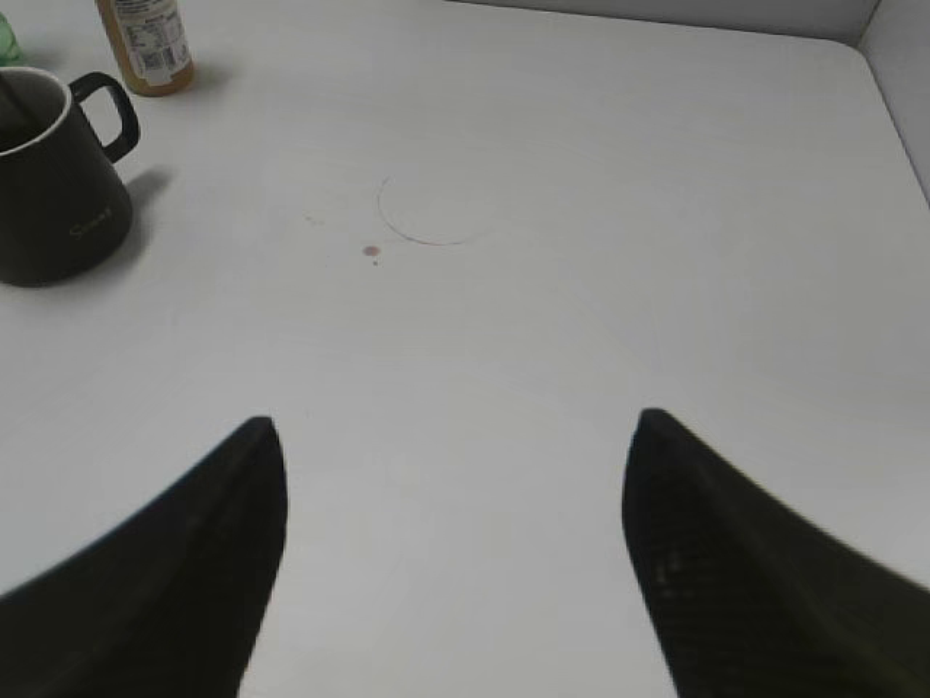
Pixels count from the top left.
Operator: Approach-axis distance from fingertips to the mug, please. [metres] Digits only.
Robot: 0.271
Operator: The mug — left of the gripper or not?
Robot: yes
